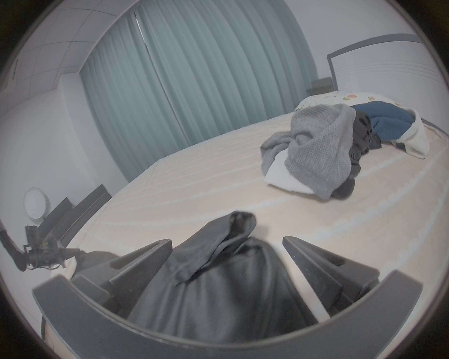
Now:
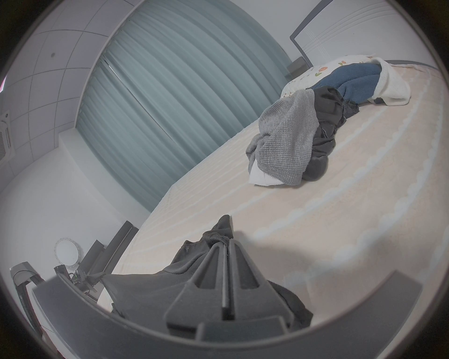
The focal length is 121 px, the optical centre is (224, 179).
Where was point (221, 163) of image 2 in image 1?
[222, 151]
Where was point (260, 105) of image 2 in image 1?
[272, 107]
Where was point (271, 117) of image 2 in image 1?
[309, 118]
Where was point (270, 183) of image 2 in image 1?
[295, 189]
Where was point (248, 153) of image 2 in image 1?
[262, 148]
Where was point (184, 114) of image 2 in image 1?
[194, 91]
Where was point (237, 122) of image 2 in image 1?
[245, 116]
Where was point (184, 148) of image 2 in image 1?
[182, 126]
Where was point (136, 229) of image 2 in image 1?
[109, 196]
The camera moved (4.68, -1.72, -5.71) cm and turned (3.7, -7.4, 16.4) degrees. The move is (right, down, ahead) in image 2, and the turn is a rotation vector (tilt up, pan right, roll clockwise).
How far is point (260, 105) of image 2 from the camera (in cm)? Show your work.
Match in image 1: (272, 107)
Lens distortion: too large to triangulate
Depth by eye ≈ 119.7 cm
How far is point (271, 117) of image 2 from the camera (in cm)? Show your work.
Match in image 1: (309, 118)
Lens distortion: too large to triangulate
Depth by eye ≈ 23.2 cm
